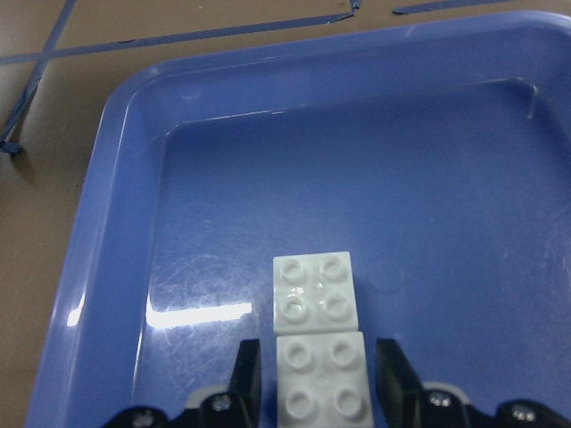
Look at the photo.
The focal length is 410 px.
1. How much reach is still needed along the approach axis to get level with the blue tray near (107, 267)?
0.025 metres
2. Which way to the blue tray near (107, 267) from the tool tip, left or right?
left
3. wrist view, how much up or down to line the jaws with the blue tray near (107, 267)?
up 0.032 metres
